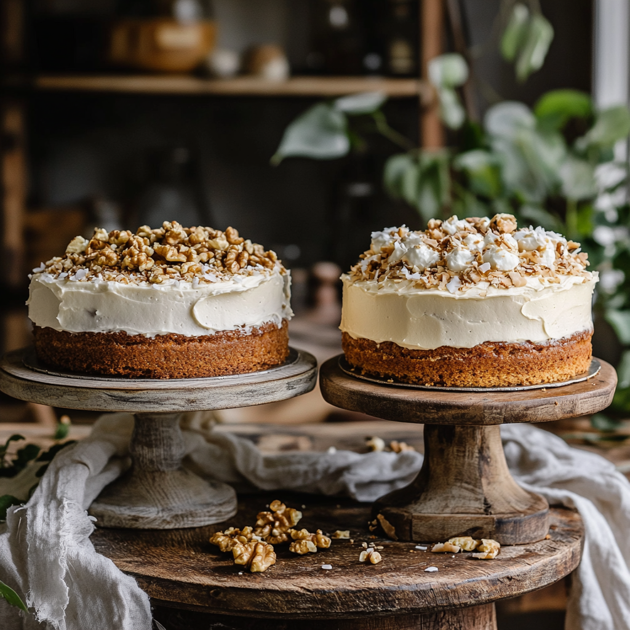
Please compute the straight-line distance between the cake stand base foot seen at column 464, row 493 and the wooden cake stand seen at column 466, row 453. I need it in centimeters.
roughly 3.3cm
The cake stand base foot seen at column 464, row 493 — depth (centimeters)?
roughly 105.7cm
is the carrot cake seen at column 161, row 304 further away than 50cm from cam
yep
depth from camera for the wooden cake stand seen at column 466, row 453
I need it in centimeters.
roughly 106.2cm
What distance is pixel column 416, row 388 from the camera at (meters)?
roughly 1.018m
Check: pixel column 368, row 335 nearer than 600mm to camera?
nope
